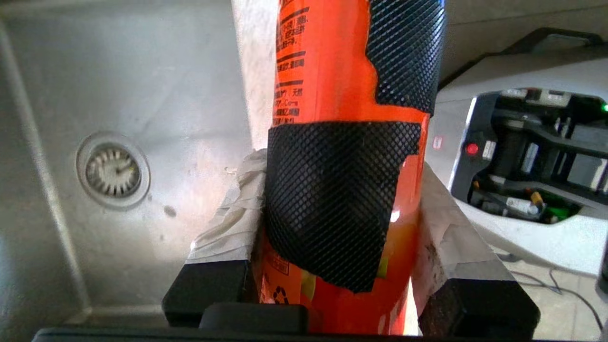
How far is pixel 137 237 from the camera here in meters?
0.478

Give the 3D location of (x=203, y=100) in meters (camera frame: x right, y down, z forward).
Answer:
(-0.141, -0.103, 0.429)

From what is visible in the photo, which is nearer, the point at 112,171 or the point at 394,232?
the point at 394,232

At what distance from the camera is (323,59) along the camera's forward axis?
9.2cm

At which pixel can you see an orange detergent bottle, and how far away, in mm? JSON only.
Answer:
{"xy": [328, 85], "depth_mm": 92}

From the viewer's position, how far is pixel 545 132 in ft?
2.560

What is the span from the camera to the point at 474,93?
761 millimetres

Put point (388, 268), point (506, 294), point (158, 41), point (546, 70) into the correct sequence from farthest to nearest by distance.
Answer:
point (546, 70) → point (158, 41) → point (388, 268) → point (506, 294)

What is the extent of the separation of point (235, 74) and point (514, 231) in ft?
2.744

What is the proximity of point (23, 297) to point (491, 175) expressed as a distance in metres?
0.996

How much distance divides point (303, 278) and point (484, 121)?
2.749 feet

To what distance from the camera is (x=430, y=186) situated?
4.55 inches

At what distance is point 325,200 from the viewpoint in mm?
97

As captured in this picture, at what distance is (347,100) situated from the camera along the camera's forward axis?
0.091 meters

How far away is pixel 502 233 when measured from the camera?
0.841 metres

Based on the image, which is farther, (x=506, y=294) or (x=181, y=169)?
(x=181, y=169)

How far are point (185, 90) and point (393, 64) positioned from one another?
396 mm

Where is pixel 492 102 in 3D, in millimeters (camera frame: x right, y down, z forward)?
(471, -182, 768)
